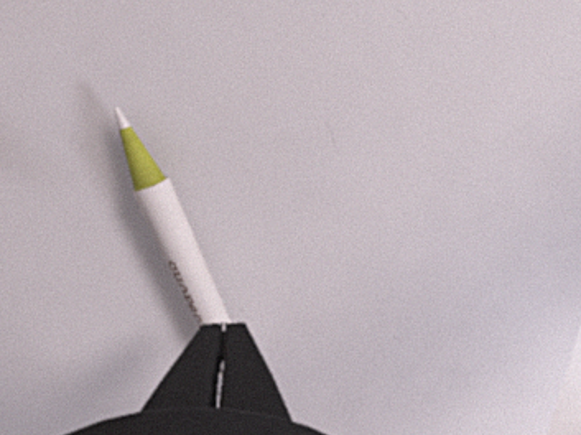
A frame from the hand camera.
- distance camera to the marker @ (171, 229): 12.4cm
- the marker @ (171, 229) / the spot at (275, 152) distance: 5.3cm
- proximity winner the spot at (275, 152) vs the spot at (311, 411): the spot at (275, 152)
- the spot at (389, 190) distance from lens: 14.6cm
